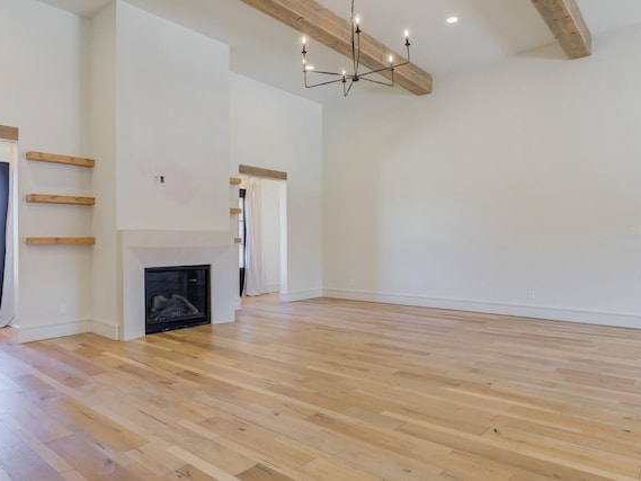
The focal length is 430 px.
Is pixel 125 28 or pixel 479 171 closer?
pixel 125 28

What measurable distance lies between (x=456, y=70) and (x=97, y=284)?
18.9ft

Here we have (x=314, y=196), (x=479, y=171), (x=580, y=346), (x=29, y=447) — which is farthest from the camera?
(x=314, y=196)

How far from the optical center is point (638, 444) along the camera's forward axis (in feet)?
7.32

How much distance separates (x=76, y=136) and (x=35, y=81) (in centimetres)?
66

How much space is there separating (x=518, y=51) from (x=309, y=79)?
9.92 feet

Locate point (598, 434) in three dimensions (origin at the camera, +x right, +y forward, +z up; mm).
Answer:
(1505, 2346, -1049)

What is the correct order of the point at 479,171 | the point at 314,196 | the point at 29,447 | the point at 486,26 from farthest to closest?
the point at 314,196, the point at 479,171, the point at 486,26, the point at 29,447

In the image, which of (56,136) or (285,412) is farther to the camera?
(56,136)

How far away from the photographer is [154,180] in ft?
15.9

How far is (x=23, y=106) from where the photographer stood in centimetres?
440

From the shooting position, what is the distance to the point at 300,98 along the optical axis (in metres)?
7.64

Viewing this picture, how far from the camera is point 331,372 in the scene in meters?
3.38

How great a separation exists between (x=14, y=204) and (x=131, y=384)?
314 centimetres

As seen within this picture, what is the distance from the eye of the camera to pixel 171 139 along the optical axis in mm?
4992

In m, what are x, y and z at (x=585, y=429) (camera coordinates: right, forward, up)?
(1.47, 2.40, -1.05)

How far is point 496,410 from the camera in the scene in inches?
104

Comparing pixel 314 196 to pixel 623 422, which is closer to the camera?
pixel 623 422

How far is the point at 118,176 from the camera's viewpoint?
4.51 metres

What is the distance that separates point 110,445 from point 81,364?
1716 mm

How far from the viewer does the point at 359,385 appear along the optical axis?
3081 millimetres

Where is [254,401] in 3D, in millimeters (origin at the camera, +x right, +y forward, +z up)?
(-433, 2759, -1047)

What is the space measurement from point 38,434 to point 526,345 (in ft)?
13.5
